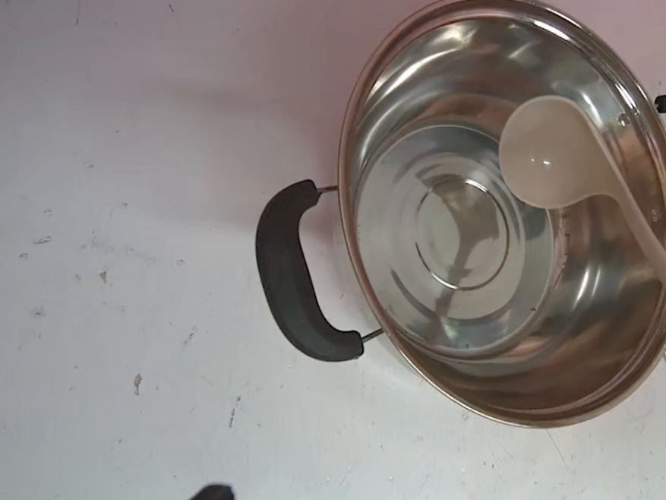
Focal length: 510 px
Checking: how far is point (x=194, y=17) from my camera right now?
(1) 39 cm (2) 69 cm (3) 121 cm (4) 22 cm
(1) 39 cm

Find the depth of point (x=85, y=58).
(1) 23 cm (2) 37 cm
(2) 37 cm

How much distance separates the camera from point (x=285, y=143)?
(1) 8 cm (2) 85 cm (3) 18 cm (4) 39 cm
(4) 39 cm

Would you say point (x=294, y=479) sits under 60 cm away from the camera?
(1) No (2) Yes
(2) Yes

Which is further into the scene, point (x=97, y=52) or point (x=636, y=15)?
(1) point (x=97, y=52) (2) point (x=636, y=15)
(2) point (x=636, y=15)

what depth is point (x=70, y=292) at
(1) 35 cm (2) 22 cm
(1) 35 cm

Tell me how far it is between point (x=97, y=52) and point (x=636, y=15).
(1) 10 cm (2) 30 cm (3) 51 cm (4) 17 cm
(3) 51 cm

